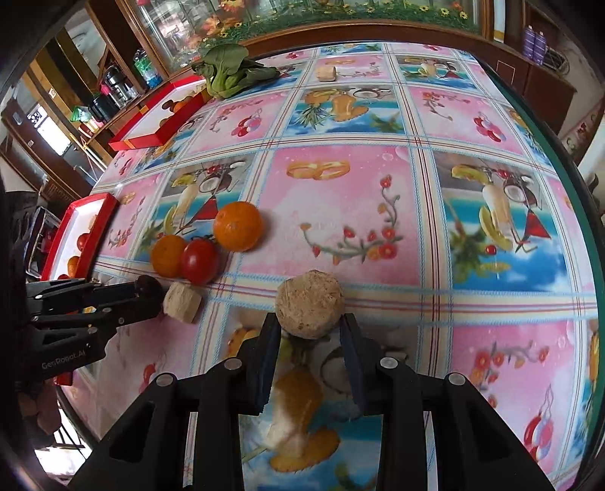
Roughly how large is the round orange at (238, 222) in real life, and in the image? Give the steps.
Real size ≈ 3.4 cm
Endpoints: (238, 201), (238, 251)
Apparent size = 251 - 201 = 50 px
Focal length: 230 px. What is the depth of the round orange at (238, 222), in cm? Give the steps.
Distance = focal length * real size / apparent size = 230 * 3.4 / 50 = 15.6 cm
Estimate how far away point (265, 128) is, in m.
0.233
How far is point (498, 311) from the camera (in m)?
0.109
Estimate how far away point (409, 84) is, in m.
0.229
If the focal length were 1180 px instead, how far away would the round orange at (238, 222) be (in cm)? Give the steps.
Distance = focal length * real size / apparent size = 1180 * 3.4 / 50 = 80.2 cm
